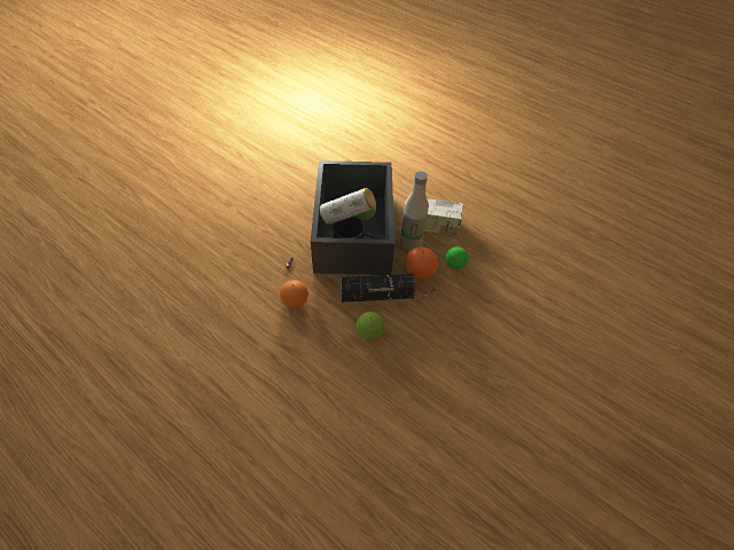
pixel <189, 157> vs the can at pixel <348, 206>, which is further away pixel <189, 157>
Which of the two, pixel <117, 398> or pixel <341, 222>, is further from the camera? pixel <341, 222>
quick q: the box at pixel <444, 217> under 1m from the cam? No.
